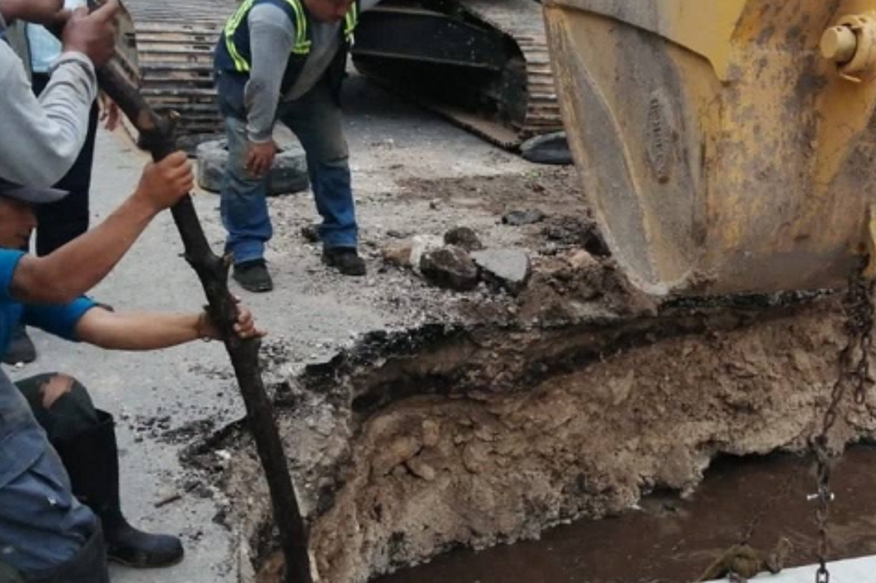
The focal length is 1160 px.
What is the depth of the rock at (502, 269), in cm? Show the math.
Edge pixels: (473, 261), (531, 261)
Physical size ≈ 27.5 cm
Size in the image = 531 - 473 = 58 px
Depth = focal length · physical size / size in the image = 1160 · 27.5 / 58 = 550.0 cm
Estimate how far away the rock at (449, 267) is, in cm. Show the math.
Edge pixels: (418, 260), (480, 276)
Physical size ≈ 29.9 cm
Size in the image = √((480 - 418)² + (276 - 260)²) = 64 px
Depth = focal length · physical size / size in the image = 1160 · 29.9 / 64 = 541.9 cm
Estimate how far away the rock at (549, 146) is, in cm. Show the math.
Edge pixels: (518, 149), (570, 150)
Physical size ≈ 35.3 cm
Size in the image = √((570 - 518)² + (150 - 149)²) = 52 px
Depth = focal length · physical size / size in the image = 1160 · 35.3 / 52 = 787.5 cm
